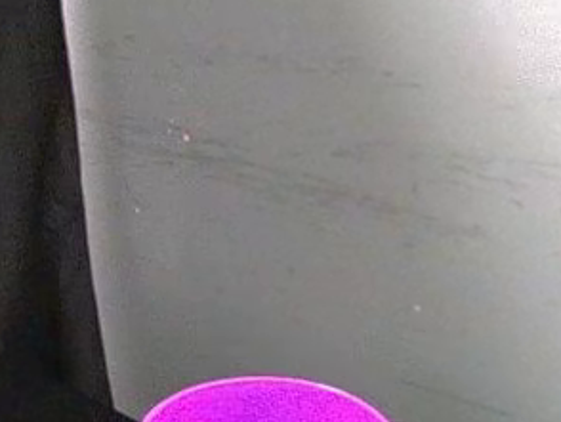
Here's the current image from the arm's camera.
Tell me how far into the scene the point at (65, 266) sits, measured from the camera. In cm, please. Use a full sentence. The depth of the point at (65, 266) is 96.7 cm.
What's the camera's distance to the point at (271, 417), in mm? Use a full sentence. From where the picture was taken, the point at (271, 417) is about 161 mm away.
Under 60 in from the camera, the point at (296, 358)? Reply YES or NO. YES
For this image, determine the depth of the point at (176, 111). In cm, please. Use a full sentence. The point at (176, 111) has a depth from the camera of 93.4 cm.
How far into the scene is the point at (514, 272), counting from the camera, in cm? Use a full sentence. From where the picture was taken, the point at (514, 272) is about 75.3 cm away.
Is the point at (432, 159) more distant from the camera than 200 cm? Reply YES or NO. NO
